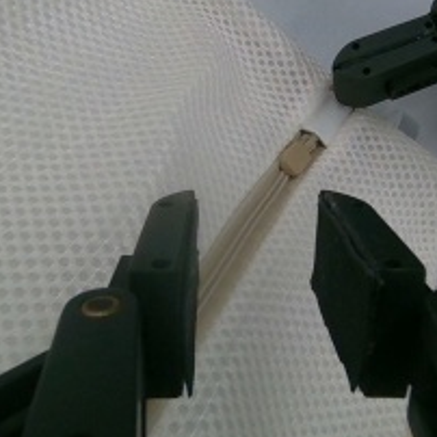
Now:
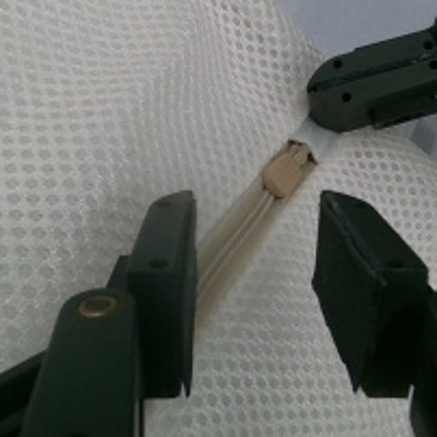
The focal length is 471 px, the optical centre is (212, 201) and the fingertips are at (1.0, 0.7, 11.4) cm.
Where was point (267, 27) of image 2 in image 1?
[274, 46]
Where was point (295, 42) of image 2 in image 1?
[297, 55]
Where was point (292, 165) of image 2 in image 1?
[303, 151]
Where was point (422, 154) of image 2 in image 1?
[410, 139]
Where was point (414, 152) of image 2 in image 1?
[402, 138]
